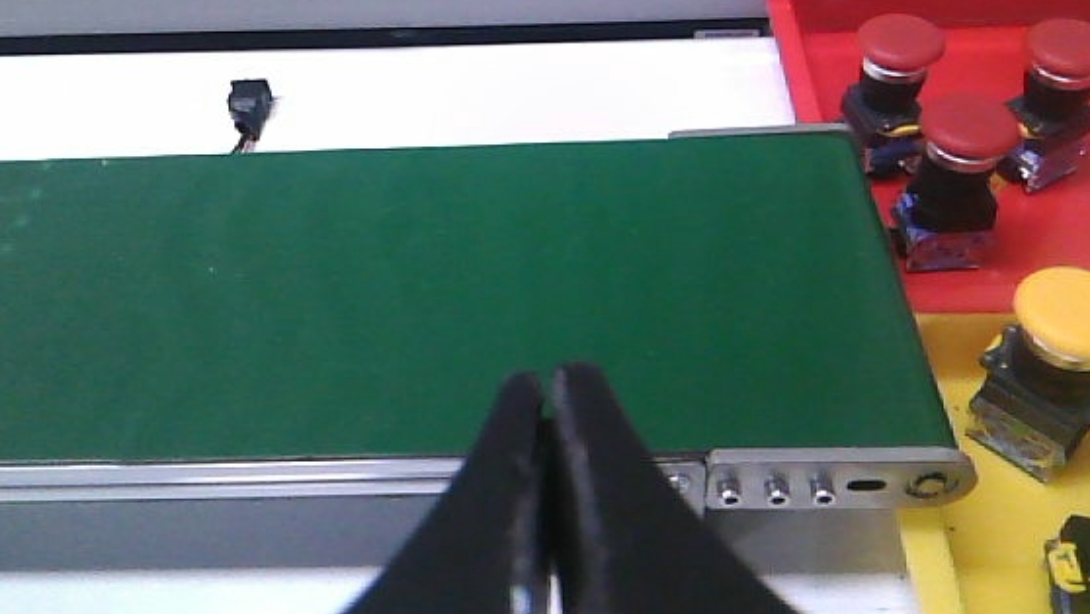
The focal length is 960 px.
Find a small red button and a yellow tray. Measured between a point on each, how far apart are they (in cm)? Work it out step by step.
Small red button: at (895, 40), depth: about 43.3 cm
Yellow tray: at (973, 548), depth: about 34.0 cm
Difference in the image plane: about 19.2 cm
Depth difference = 43.3 - 34.0 = 9.3 cm
Distance = sqrt(difference in the image plane^2 + depth difference^2) = sqrt(19.2^2 + 9.3^2) = 21.3 cm
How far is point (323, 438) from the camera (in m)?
0.31
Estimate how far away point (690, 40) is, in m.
0.58
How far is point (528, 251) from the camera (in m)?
0.36
